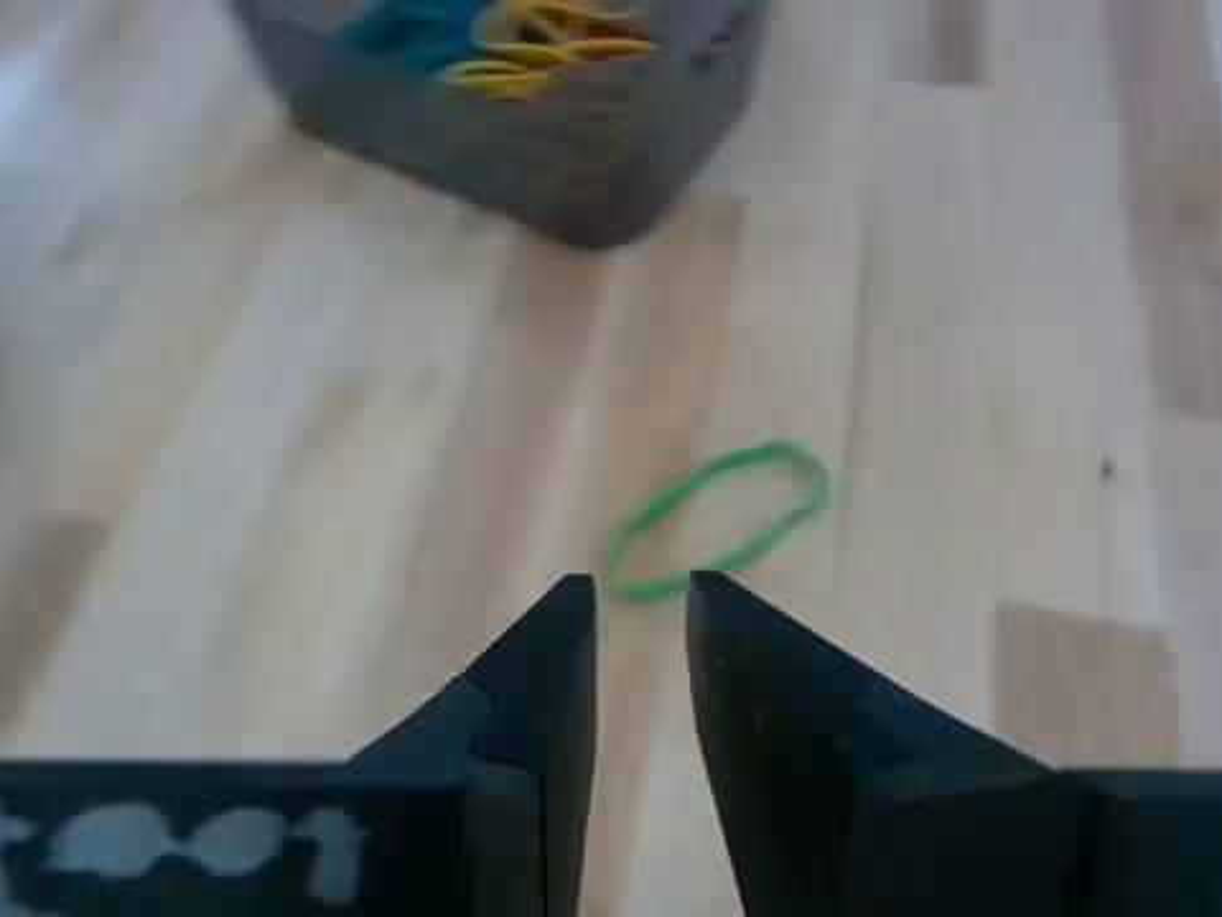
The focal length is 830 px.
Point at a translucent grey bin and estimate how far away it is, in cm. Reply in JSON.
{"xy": [576, 161], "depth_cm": 26.9}
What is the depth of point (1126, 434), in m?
0.25
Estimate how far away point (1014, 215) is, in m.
0.30
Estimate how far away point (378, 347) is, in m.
0.29
